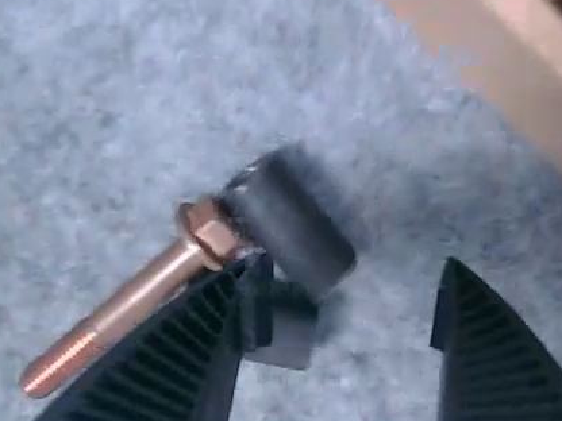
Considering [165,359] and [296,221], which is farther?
[296,221]

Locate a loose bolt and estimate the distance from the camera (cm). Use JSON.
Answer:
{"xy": [126, 311], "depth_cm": 15.8}

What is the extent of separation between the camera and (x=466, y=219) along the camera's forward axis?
0.163 metres

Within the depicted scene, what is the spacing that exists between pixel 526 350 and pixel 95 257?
0.111m

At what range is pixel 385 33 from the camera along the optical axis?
0.149 m

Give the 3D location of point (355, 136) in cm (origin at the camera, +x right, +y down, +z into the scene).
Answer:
(1.9, -1.9, 15.6)

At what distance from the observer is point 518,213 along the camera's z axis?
0.163 metres

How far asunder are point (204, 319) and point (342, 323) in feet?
0.225

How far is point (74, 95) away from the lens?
15.2cm

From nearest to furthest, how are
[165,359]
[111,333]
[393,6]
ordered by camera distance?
[165,359] < [393,6] < [111,333]

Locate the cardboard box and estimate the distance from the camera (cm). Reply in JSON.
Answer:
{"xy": [512, 54], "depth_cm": 9.6}

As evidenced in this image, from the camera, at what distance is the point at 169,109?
15.4 centimetres

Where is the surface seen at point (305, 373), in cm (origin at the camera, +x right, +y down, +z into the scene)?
(0.7, 4.6, 17.6)

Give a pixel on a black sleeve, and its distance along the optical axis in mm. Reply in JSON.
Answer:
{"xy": [289, 217], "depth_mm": 145}

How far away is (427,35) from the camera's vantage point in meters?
0.140

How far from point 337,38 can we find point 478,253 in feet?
0.231

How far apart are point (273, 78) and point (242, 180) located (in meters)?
0.028

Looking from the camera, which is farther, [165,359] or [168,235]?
[168,235]

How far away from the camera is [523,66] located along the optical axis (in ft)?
0.320

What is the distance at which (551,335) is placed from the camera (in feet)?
0.571
